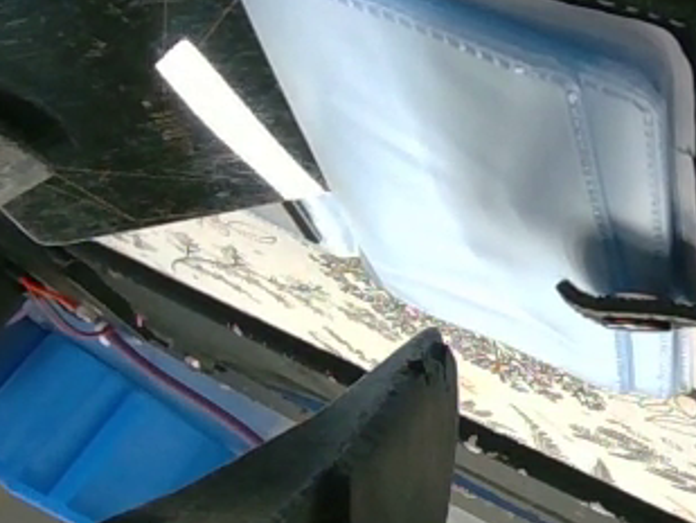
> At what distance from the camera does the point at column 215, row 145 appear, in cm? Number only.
16
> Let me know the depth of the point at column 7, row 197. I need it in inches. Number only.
6
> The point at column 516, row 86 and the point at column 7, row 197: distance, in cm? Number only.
9
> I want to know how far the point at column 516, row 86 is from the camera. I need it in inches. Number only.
4
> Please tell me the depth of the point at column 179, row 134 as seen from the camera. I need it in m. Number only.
0.16
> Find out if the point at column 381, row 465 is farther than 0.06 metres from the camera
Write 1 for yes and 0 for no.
1
